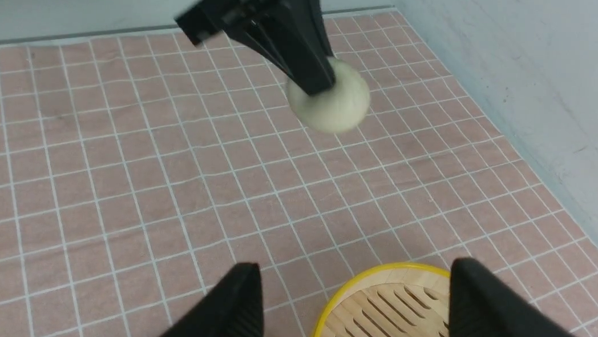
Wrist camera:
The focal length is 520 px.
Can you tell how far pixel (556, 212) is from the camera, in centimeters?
The depth is 71.2 cm.
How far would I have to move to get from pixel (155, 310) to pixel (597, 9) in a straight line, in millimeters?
I'd say 614 mm.
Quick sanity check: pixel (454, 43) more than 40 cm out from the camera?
yes
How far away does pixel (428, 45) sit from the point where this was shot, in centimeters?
Its depth is about 94.9 cm.
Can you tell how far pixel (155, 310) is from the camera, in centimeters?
About 54.4 cm from the camera.
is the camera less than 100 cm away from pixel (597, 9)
yes
